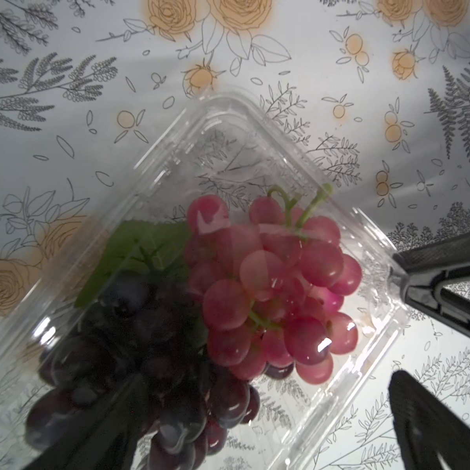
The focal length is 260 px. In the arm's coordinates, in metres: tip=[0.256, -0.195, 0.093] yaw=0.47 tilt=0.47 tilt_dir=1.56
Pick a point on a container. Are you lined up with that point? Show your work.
Container: pixel (222, 152)
Spot straight below the gripper: (236, 309)
Gap right in the image ~ -0.008 m
Gap up in the image ~ 0.094 m
Image right, in the arm's axes = (cos(yaw), sin(yaw)) = (cos(0.47), sin(0.47)) = (0.892, 0.453)
Image up, in the arm's axes = (-sin(yaw), cos(yaw)) = (-0.453, 0.892)
Move = gap right * image right + gap up * image up = -0.008 * (0.892, 0.453) + 0.094 * (-0.453, 0.892) = (-0.050, 0.080) m
Goal = tip + move = (0.256, -0.195) + (-0.050, 0.080) = (0.206, -0.115) m
Length of the move = sqrt((-0.050)**2 + 0.080**2) = 0.094 m
Lined up (within 0.02 m)? 0.094 >= 0.02, so no
